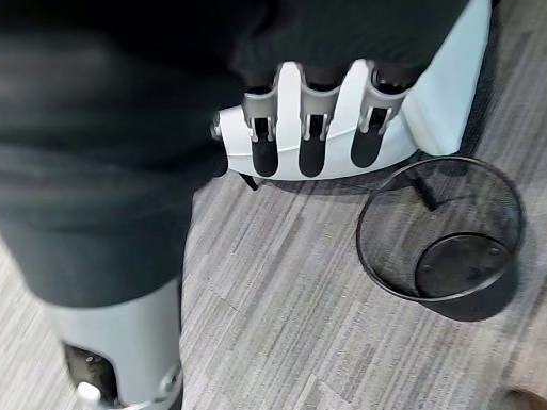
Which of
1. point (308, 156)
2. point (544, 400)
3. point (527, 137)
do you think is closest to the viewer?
point (308, 156)

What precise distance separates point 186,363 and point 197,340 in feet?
0.238

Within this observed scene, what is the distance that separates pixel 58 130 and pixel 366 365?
0.725 meters

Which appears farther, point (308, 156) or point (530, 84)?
point (530, 84)

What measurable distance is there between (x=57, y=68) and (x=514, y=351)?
2.314ft

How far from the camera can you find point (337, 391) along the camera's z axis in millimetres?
660

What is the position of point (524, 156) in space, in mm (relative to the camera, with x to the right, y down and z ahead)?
(470, -89, 686)

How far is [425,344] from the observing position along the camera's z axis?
24.44 inches

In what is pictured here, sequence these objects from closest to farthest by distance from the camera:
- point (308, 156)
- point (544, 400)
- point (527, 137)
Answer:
point (308, 156)
point (544, 400)
point (527, 137)

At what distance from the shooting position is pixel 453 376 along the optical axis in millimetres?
577

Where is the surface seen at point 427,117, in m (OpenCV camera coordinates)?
(0.265, -0.149, 0.627)

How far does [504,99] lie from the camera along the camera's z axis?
75.4 cm

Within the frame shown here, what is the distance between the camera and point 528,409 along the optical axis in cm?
50.4

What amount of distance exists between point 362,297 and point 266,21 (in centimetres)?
72.8

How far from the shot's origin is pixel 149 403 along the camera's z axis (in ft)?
0.242

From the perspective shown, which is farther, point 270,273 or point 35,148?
point 270,273

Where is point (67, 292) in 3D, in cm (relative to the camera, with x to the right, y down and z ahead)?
(-3.7, 1.6, 5.8)

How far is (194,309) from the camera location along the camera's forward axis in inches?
38.75

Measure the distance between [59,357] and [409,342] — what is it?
1.357 metres

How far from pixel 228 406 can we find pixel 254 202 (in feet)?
1.869

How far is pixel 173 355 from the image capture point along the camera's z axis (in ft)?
0.246

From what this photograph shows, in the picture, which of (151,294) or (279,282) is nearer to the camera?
(151,294)

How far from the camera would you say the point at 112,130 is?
0.047 meters
